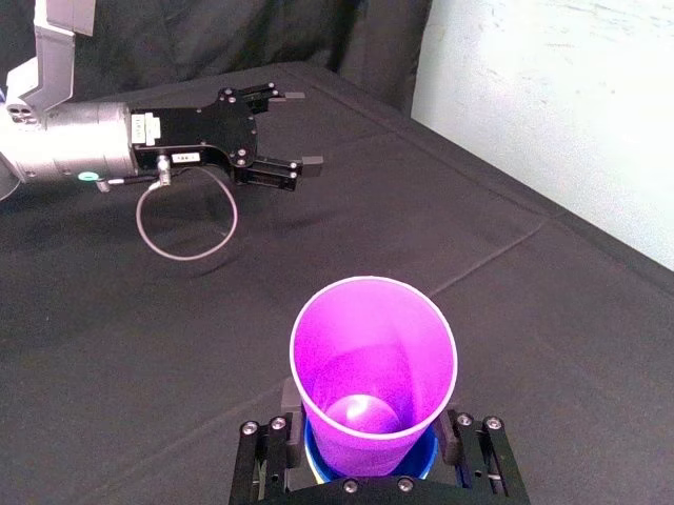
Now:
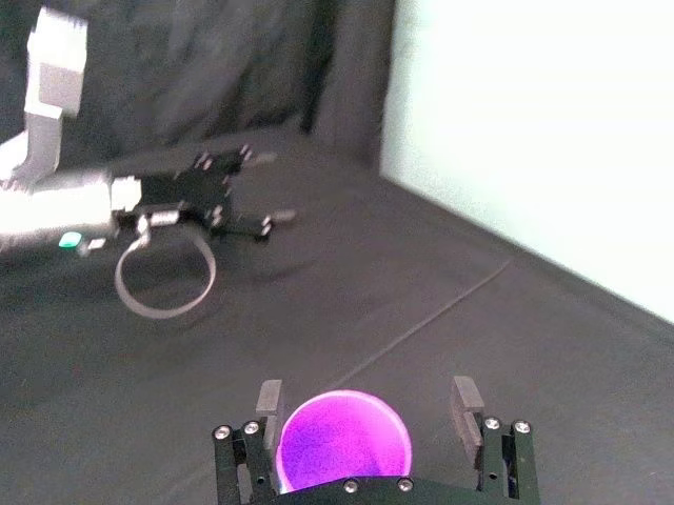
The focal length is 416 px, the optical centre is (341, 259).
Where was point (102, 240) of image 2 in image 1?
[121, 178]
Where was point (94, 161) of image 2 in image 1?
[111, 92]
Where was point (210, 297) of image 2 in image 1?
[232, 241]
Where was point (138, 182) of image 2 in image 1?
[157, 118]
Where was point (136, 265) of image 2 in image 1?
[157, 205]
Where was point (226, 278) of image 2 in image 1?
[250, 222]
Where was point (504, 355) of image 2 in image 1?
[534, 320]
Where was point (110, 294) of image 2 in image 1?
[131, 232]
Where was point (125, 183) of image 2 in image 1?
[144, 118]
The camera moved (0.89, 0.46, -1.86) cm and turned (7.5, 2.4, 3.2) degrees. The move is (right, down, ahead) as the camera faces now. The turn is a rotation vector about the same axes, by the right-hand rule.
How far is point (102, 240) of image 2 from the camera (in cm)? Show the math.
Match in image 1: (121, 178)
Lens distortion: small
Without the rotation = (121, 178) rotated by (-7.5, -2.4, -3.2) degrees = (99, 245)
Shift in y = 245 − 240 = 5 px, too small to triangulate
Depth ≈ 35.3 cm
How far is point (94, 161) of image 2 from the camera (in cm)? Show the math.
Match in image 1: (111, 92)
Lens distortion: small
Without the rotation = (111, 92) rotated by (-7.5, -2.4, -3.2) degrees = (90, 162)
Shift in x = 90 − 94 = -4 px, too small to triangulate
Depth ≈ 72.4 cm
